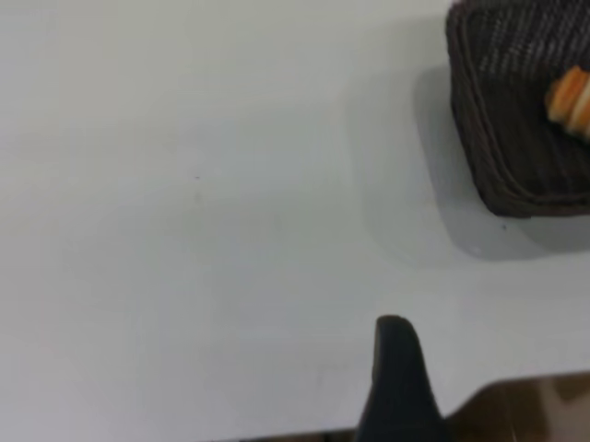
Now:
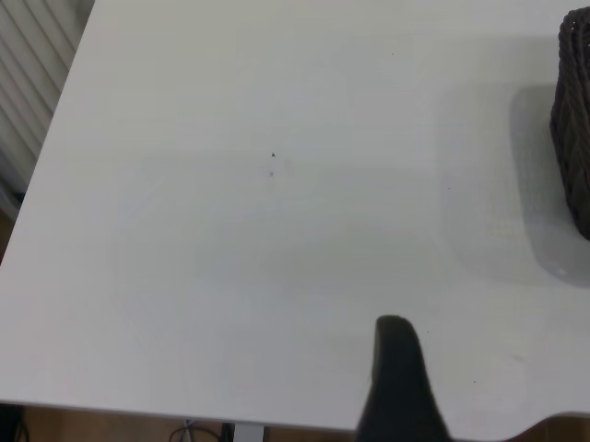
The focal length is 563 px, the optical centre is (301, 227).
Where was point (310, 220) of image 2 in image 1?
[240, 237]
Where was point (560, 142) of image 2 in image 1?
[461, 126]
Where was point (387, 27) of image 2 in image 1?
[285, 26]
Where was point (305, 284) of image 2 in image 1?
[245, 302]
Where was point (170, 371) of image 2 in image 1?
[128, 410]
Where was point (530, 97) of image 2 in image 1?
[429, 81]
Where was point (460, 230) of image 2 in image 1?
[381, 224]
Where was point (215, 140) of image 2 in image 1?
[133, 169]
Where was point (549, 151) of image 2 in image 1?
[453, 134]
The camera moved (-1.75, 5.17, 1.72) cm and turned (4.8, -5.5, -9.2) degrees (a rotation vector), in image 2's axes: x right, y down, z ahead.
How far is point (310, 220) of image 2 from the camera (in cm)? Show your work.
Same point in image 1: (240, 237)
Lens distortion: small
Without the rotation = (240, 237) rotated by (-4.8, 5.5, 9.2) degrees = (289, 278)
Parallax in y = 278 − 220 = 58 px
Pixels from centre = 278 − 227 = 51 px
Depth = (focal length × move down − pixels from centre × move ahead) ÷ parallax = (563 × 5.17 − 51 × 1.72) ÷ 58 = (2910.71 − 87.72) ÷ 58 = 2822.99 ÷ 58 = 48.7 cm
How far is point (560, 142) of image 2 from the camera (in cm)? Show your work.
Same point in image 1: (461, 126)
Lens distortion: small
Without the rotation = (461, 126) rotated by (-4.8, 5.5, 9.2) degrees = (530, 203)
Parallax in y = 203 − 142 = 61 px
Pixels from centre = 203 − 227 = -24 px
Depth = (focal length × move down − pixels from centre × move ahead) ÷ parallax = (563 × 5.17 − (-24) × 1.72) ÷ 61 = (2910.71 − (-41.28)) ÷ 61 = 2951.99 ÷ 61 = 48.4 cm
